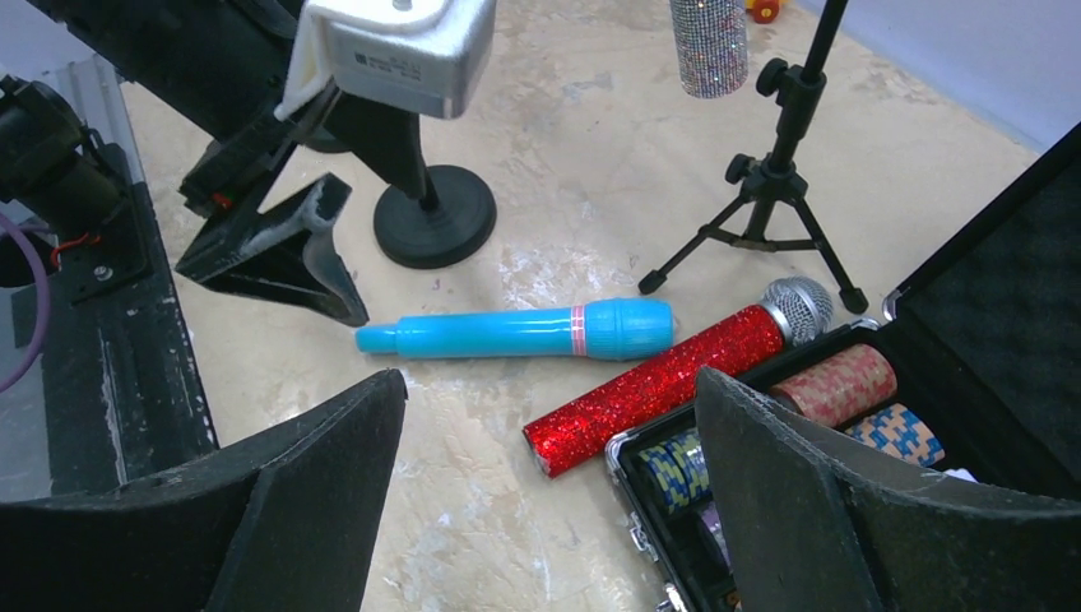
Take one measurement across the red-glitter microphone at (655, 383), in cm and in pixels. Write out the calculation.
Real size ≈ 22.6 cm
Edge pixels: (533, 449), (827, 292)
Size in pixels = √((827 - 533)² + (449 - 292)²) = 333 px
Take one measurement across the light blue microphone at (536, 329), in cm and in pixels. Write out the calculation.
Real size ≈ 23.2 cm
Edge pixels: (358, 329), (673, 329)
Size in pixels = 673 - 358 = 315 px
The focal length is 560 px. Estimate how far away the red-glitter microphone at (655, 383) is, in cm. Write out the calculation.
Depth = focal length × real size / size in pixels = 560 × 22.6 / 333 = 38.0 cm
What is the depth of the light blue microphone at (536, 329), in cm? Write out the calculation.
Depth = focal length × real size / size in pixels = 560 × 23.2 / 315 = 41.2 cm
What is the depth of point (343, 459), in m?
0.107
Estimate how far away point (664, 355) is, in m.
0.377
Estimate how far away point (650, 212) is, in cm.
48.0
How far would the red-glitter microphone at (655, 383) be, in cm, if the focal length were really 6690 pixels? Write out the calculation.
Depth = focal length × real size / size in pixels = 6690 × 22.6 / 333 = 454.0 cm
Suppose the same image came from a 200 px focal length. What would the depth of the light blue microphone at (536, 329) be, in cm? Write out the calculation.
Depth = focal length × real size / size in pixels = 200 × 23.2 / 315 = 14.7 cm
